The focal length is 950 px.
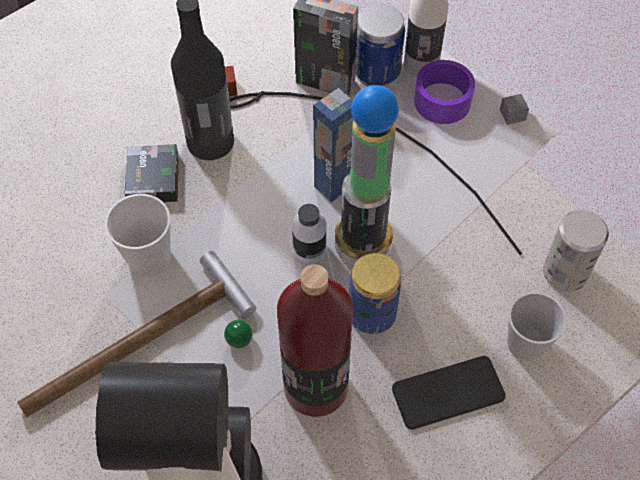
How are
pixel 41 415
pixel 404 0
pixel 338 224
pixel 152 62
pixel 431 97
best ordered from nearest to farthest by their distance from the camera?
pixel 41 415, pixel 338 224, pixel 431 97, pixel 152 62, pixel 404 0

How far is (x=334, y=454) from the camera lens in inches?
49.09

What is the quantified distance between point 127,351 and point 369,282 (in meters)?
0.35

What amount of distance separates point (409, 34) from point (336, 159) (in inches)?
11.20

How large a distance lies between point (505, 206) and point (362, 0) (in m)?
1.36

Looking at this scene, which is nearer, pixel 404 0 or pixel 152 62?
pixel 152 62

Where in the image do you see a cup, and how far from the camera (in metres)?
(534,325), 1.329 metres

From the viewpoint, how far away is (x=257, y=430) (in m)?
1.26

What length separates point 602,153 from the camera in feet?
7.80

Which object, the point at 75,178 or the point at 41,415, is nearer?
the point at 41,415

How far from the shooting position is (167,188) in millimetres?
1429

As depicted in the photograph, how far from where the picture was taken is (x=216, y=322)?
1345 millimetres

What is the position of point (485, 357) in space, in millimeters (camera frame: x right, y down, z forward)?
(228, 162, 1308)

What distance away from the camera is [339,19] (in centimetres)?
141.1

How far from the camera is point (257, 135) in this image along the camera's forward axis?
1.51 meters

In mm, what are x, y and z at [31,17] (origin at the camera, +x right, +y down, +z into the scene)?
(-499, -385, 1646)

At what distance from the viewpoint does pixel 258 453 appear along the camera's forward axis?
124.8 cm

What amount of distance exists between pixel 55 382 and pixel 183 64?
0.47 meters
